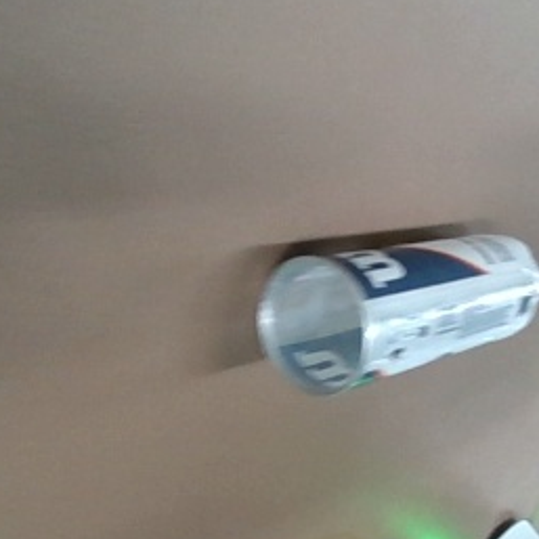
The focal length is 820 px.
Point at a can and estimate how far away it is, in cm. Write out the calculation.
Pixel: (399, 309)
Endpoints: (394, 247), (409, 369)
Size in the image = sqrt((409 - 394)^2 + (369 - 247)^2) = 123 px
Real size: about 7.0 cm
Distance = focal length * real size / size in the image = 820 * 7.0 / 123 = 46.7 cm
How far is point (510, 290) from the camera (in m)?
0.527
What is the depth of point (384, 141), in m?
0.461
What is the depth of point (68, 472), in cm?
40.3
